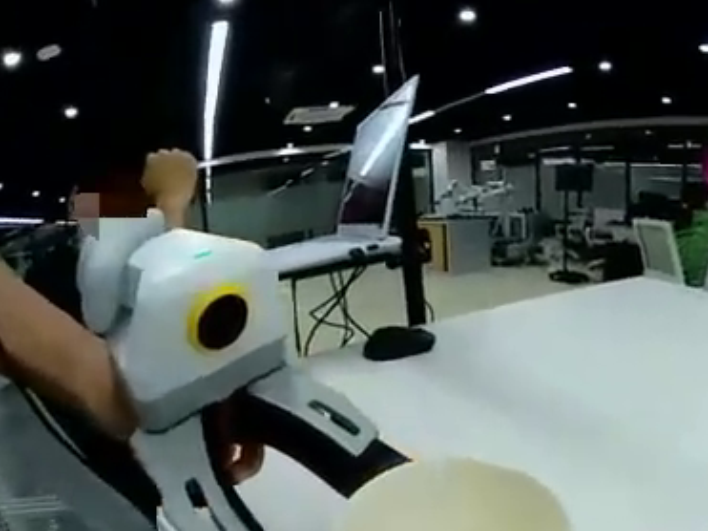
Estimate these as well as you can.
Compute the norm of the vector from the surface at (x=451, y=155) to the surface at (x=632, y=130). In metres, please. Reply in plain English. -> My estimate is 2.55 metres.
Is the surface at (x=451, y=155) less than 9 metres from the camera? (yes/no) -> yes
Figure out whether the surface at (x=346, y=356) or the surface at (x=205, y=113) is nearer the camera. Reply in plain English. -> the surface at (x=346, y=356)
Please estimate how far the surface at (x=205, y=113) lies from the surface at (x=594, y=134). In metres, please. Reply in plain English. -> About 4.87 metres, straight-line.
What's the camera's distance to the surface at (x=594, y=134) in metres? Reply in plain English. -> The depth is 4.53 metres.
Depth to the surface at (x=226, y=228), please. In metres, please. Reply in plain English. -> 5.86 metres from the camera.
